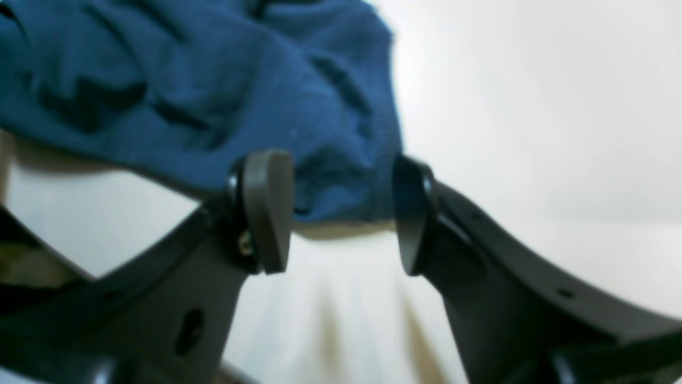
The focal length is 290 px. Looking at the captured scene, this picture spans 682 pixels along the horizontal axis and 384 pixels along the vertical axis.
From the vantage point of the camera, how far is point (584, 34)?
0.206 meters

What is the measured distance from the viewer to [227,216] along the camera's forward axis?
0.085m

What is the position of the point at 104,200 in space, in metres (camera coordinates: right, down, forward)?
(-0.178, 0.006, 0.217)

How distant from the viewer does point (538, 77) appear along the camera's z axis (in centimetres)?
20.4

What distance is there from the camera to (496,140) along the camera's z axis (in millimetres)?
201

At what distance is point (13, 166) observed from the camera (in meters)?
0.223

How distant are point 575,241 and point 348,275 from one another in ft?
0.498

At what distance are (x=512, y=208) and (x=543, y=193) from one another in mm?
23

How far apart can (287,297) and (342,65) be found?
165mm

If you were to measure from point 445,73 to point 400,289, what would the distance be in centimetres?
15.3

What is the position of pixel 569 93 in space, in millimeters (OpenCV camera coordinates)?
(159, -69, 202)

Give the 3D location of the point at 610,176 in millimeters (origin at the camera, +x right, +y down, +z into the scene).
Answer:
(182, -11, 195)

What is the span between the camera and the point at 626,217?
19.2cm

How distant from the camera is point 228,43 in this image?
20.5cm

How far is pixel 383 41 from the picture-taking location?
8.24 inches

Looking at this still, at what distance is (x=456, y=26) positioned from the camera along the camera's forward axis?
21.2cm

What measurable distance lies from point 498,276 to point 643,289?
209mm

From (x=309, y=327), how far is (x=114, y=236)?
0.158 meters
